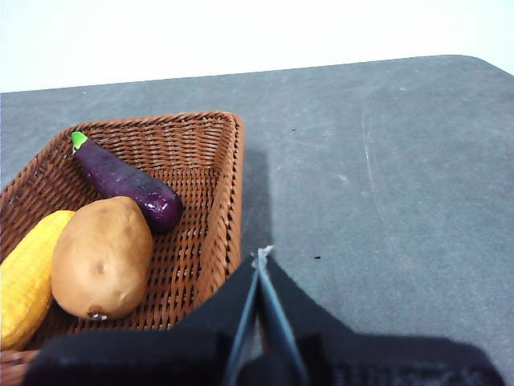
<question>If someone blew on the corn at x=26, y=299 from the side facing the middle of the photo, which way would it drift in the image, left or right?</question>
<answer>Left.</answer>
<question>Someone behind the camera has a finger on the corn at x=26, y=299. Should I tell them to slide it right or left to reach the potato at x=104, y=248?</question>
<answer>Right.</answer>
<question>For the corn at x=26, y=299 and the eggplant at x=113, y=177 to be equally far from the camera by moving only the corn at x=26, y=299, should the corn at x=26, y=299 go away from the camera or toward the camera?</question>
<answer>Away from the camera.</answer>
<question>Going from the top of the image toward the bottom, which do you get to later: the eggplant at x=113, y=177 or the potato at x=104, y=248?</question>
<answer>The potato.</answer>
